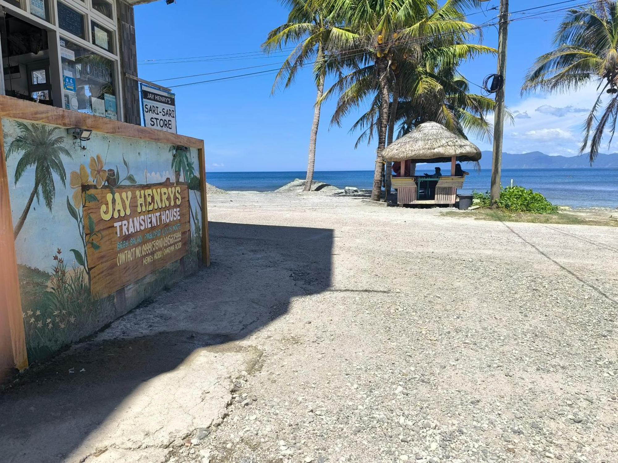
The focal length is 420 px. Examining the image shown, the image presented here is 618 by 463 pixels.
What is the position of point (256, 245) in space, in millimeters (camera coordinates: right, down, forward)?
(-1052, 282, 8438)

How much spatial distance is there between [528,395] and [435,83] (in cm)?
1816

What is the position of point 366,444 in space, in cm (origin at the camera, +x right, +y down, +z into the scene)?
(34, 126, 248)

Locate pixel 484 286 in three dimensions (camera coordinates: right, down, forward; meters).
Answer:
(2.36, 0.75, 5.66)

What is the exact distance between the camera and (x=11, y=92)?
553 cm

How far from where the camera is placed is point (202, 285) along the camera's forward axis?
18.4ft

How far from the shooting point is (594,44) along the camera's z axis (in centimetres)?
2027

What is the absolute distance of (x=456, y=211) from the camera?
15438 millimetres

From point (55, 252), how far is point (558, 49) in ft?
79.4

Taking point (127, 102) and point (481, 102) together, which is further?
point (481, 102)

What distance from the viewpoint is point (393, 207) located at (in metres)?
17.7

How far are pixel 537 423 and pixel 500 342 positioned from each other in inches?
50.5

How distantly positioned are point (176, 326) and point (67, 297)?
1.07 m

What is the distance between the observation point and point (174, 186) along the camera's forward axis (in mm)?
5469

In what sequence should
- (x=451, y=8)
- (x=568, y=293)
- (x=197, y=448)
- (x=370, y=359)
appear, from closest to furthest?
(x=197, y=448) → (x=370, y=359) → (x=568, y=293) → (x=451, y=8)

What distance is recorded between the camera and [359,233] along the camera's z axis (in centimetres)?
1006

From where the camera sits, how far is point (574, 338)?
3.99 meters

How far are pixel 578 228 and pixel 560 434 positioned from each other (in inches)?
408

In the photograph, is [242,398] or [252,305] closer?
[242,398]

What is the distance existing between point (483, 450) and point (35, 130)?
3747mm

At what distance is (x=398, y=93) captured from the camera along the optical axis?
1991 centimetres

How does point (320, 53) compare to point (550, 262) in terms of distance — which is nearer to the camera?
point (550, 262)

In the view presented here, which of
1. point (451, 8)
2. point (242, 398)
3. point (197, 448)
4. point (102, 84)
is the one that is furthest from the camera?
point (451, 8)
